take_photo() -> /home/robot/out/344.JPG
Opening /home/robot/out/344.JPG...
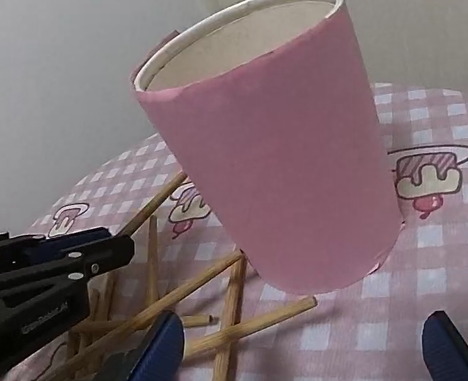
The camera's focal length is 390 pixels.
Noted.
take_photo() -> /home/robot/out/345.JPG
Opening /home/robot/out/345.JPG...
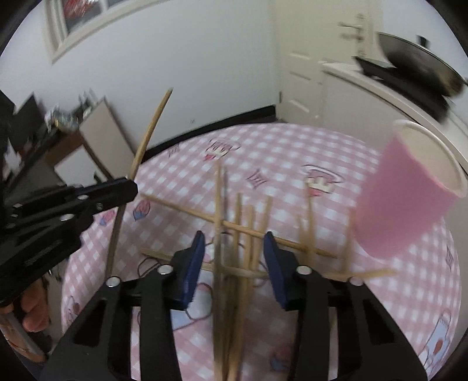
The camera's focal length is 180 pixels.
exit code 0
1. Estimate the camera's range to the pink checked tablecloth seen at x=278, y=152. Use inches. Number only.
9.6
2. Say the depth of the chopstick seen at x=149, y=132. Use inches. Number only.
5.4
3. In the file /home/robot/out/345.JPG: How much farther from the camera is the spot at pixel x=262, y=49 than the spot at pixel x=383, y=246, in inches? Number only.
40.4
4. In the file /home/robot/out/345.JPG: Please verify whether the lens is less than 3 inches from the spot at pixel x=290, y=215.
no
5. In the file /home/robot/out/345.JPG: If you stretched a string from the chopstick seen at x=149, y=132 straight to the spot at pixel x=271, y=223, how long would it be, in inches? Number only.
5.6
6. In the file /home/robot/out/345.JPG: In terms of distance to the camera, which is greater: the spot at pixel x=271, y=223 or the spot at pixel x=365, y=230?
spot at pixel x=271, y=223
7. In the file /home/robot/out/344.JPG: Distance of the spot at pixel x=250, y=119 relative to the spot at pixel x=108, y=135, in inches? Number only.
60.7
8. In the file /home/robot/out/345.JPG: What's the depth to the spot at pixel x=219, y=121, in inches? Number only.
60.3
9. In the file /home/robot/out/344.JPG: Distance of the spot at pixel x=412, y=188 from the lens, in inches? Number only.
7.1
